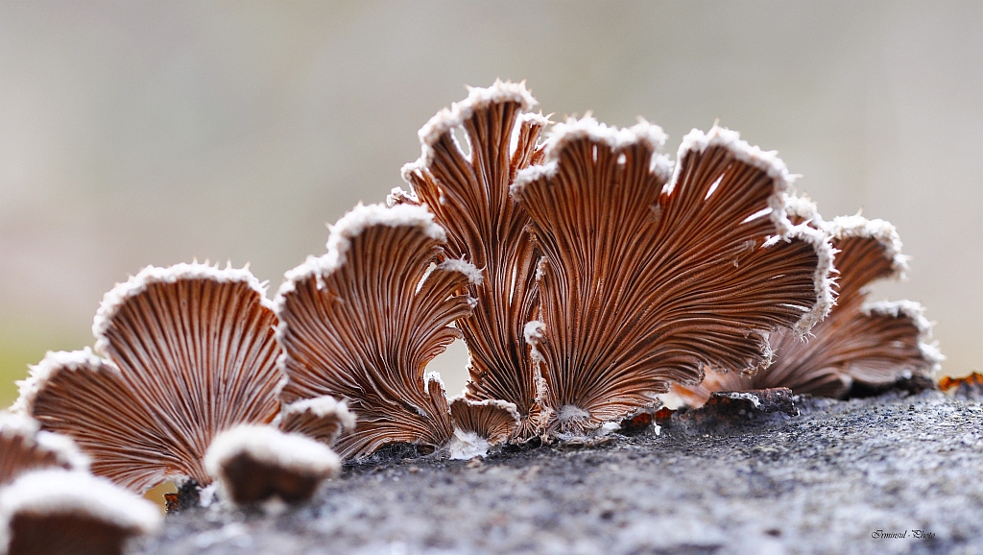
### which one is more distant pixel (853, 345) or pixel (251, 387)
pixel (853, 345)

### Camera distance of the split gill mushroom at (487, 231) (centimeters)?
6.2 cm

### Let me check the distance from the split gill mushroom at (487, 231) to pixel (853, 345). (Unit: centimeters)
3.5 cm

